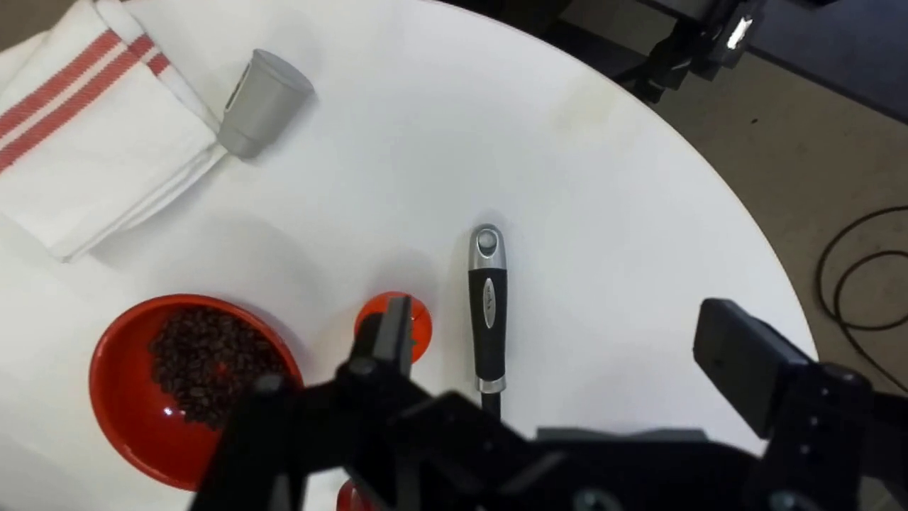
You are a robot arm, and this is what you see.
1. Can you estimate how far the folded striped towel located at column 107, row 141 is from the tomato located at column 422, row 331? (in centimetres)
Roughly 25.9 cm.
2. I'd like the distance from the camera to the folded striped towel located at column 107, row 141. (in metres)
I'd say 0.365 m.
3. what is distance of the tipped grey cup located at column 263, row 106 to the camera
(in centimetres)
I'd say 37.3 cm.
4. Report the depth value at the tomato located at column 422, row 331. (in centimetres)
I'd estimate 38.6 cm.
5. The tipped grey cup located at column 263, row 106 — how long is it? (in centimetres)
Maybe 7.8 cm.
